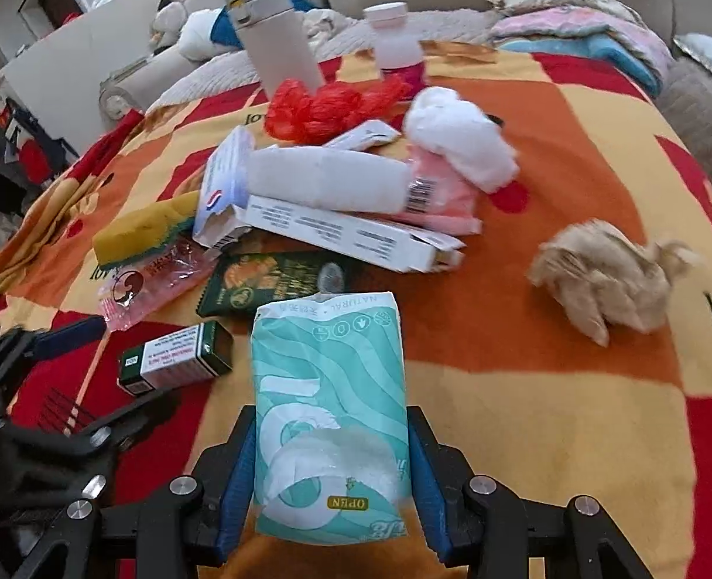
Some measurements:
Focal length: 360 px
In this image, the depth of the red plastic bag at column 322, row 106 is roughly 28.0 cm.
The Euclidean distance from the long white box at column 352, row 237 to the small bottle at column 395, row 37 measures 24.2 cm.
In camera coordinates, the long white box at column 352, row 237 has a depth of 17.8 cm.
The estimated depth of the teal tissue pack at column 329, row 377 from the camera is 10.9 cm.
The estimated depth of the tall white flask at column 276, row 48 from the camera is 29.8 cm.
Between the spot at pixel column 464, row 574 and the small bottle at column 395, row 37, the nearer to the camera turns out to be the spot at pixel column 464, row 574.
